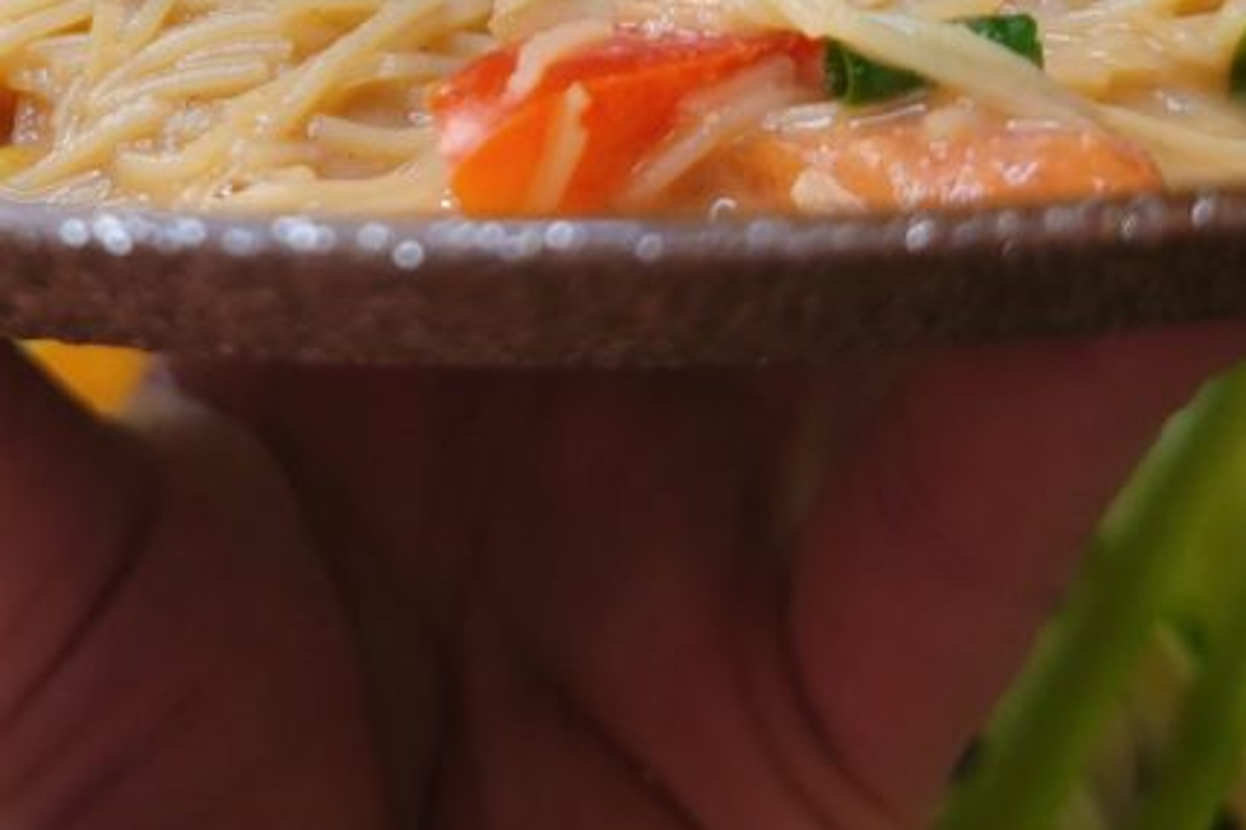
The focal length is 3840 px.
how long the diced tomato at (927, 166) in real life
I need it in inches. 1.2
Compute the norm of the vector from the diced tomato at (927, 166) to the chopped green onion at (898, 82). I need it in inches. 0.4
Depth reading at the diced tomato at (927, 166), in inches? 9.8
